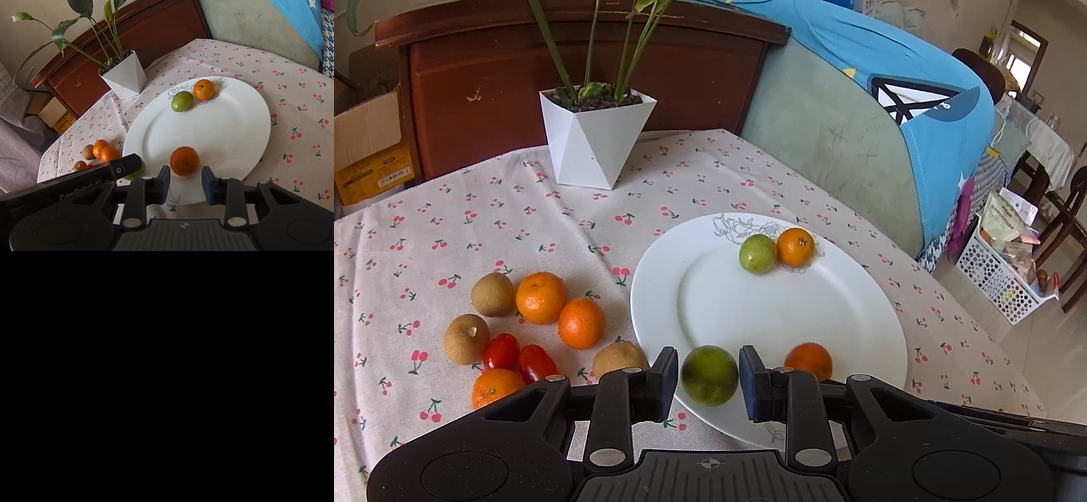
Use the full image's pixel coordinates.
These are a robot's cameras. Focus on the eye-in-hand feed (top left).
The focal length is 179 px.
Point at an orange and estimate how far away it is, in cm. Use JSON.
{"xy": [185, 161], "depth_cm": 17.3}
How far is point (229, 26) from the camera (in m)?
0.395
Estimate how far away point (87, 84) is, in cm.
39.8
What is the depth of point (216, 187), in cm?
9.7
